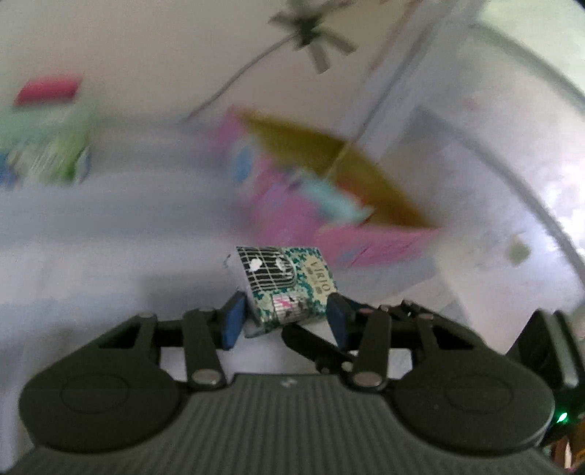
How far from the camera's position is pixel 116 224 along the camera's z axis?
8.69 inches

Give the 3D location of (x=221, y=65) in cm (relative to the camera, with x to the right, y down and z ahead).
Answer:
(-12.2, -31.8, 41.4)

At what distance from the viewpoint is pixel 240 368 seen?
0.186 metres

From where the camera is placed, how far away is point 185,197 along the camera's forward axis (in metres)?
0.295

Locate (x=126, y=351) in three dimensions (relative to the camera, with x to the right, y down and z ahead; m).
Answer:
(-0.047, 0.033, 0.065)

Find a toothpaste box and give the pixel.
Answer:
(48,161)

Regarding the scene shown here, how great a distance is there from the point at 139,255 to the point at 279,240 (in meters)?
0.136

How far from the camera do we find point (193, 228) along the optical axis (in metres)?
0.268

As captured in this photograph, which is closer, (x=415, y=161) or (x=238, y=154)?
(x=238, y=154)

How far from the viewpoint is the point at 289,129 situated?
0.487 meters

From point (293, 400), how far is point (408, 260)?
417 millimetres

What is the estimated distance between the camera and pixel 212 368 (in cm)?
6.4

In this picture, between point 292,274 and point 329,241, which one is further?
point 329,241

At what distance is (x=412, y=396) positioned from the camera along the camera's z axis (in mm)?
52

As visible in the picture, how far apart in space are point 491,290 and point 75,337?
2.206 feet

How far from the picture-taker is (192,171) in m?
0.340

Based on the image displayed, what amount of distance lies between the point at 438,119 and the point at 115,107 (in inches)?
26.73

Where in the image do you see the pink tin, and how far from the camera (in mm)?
[285,213], 262 mm

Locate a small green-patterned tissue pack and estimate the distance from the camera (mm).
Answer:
[289,288], 146 mm

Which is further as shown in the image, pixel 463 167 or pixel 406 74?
pixel 406 74
